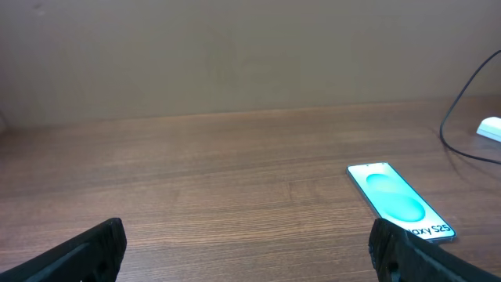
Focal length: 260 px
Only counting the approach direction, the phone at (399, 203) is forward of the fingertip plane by 185 mm.
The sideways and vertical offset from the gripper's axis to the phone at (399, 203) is 191 mm right and 140 mm down.
